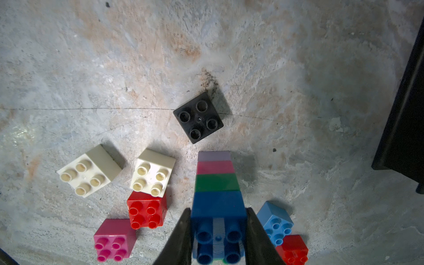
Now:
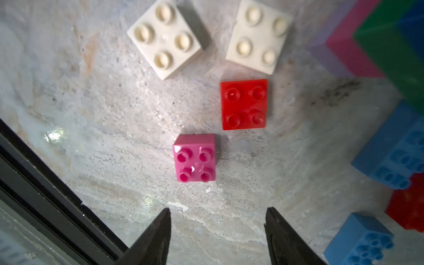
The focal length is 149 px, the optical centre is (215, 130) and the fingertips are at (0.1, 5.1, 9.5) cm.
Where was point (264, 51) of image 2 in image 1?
[152, 187]
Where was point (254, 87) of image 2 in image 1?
[149, 205]
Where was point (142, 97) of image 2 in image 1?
[75, 194]
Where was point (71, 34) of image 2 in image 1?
[18, 155]
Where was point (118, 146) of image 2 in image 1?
[54, 226]
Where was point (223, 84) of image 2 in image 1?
[129, 202]
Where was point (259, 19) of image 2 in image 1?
[146, 173]
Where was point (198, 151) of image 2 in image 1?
[112, 241]
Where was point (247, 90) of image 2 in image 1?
[145, 206]
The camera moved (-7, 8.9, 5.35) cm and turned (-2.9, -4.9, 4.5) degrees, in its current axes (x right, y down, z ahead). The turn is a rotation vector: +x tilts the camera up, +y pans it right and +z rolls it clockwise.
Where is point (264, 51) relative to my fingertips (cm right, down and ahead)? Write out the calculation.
Same point in image 1: (152, 187)
Lens distortion: small, but non-square pixels can throw off triangulation
Estimated depth ≈ 8.7 cm
Right of the camera ≈ 2.8 cm
Down from the camera ≈ -4.3 cm
From the fingertips = (right, down, depth) - fingertips = (2.8, -4.3, 8.7) - (0.1, 5.1, 9.5) = (2.7, -9.4, -0.8) cm
Is that point where the fingertips would close? no
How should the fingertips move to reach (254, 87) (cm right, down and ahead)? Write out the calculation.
Same point in image 1: (149, 205)
Lens distortion: small, but non-square pixels can throw off triangulation
Estimated depth ≈ 9.6 cm
Right of the camera ≈ 2.4 cm
Down from the camera ≈ -2.6 cm
From the fingertips = (right, down, depth) - fingertips = (2.4, -2.6, 9.6) - (0.1, 5.1, 9.5) = (2.3, -7.7, 0.1) cm
Is that point where the fingertips would close? no
